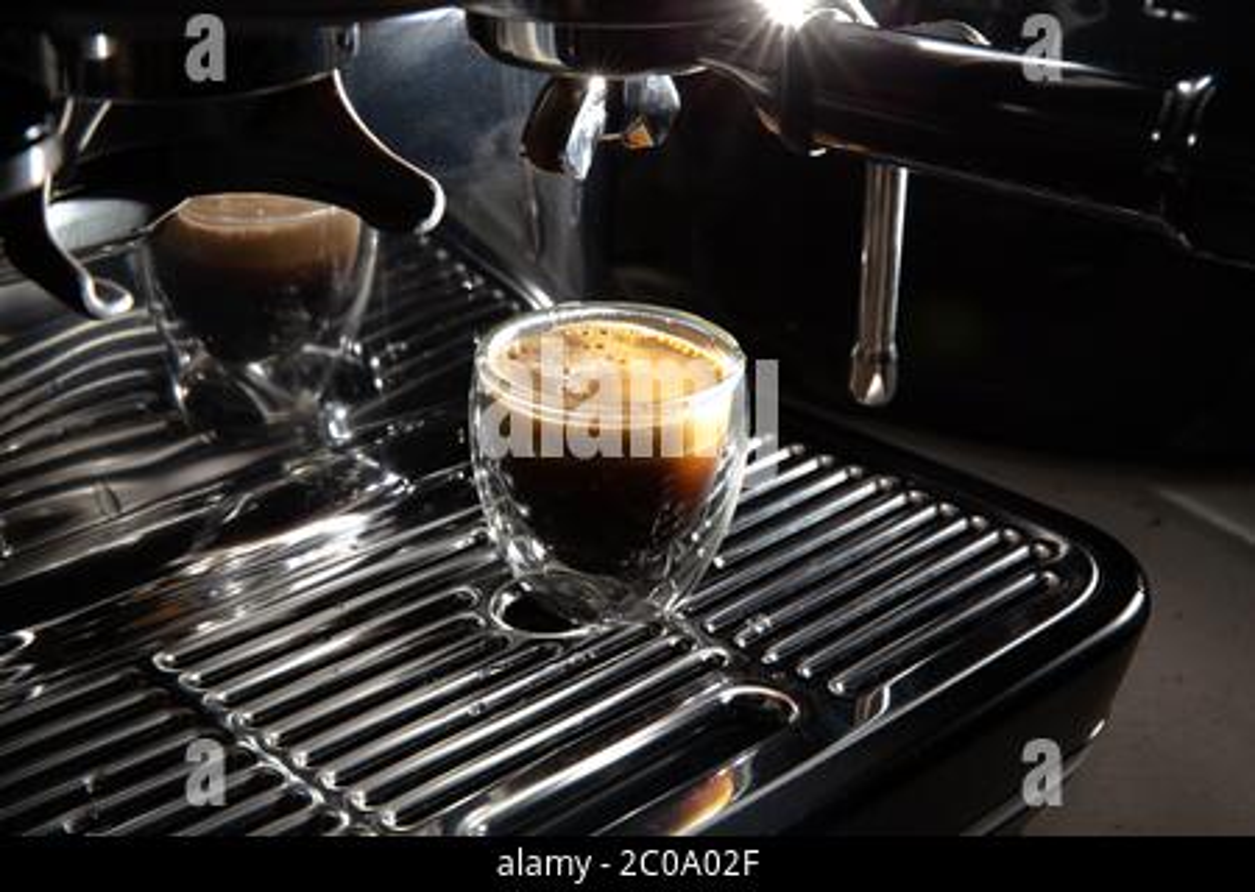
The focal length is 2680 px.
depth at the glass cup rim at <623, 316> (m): 0.627
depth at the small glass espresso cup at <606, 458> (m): 0.579
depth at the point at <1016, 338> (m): 0.728
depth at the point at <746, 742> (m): 0.561
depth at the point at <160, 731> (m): 0.555
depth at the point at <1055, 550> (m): 0.611
